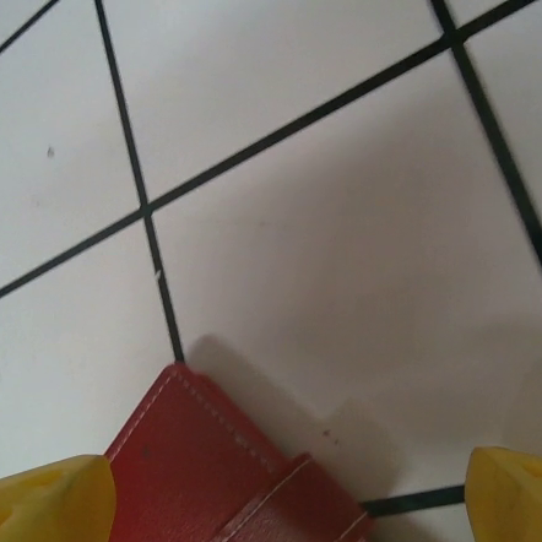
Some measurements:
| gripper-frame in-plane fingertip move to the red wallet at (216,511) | left: 1.7 cm and down: 2.9 cm |
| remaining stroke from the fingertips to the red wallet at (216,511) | 1.6 cm |
